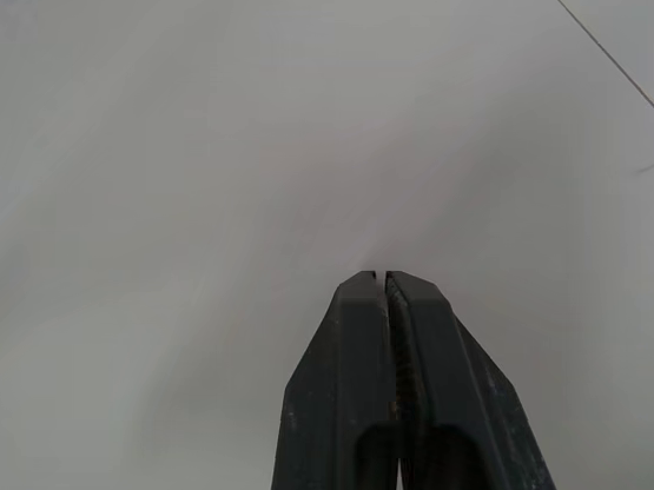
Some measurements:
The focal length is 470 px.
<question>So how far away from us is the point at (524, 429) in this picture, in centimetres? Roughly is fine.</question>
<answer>6 cm.</answer>
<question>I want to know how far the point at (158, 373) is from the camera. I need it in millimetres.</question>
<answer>98 mm.</answer>
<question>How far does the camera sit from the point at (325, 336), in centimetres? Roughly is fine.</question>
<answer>7 cm.</answer>
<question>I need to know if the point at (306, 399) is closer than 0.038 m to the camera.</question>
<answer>No.</answer>
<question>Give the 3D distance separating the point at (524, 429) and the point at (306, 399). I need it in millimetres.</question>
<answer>29 mm.</answer>
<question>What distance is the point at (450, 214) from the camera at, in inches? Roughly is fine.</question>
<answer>4 in.</answer>
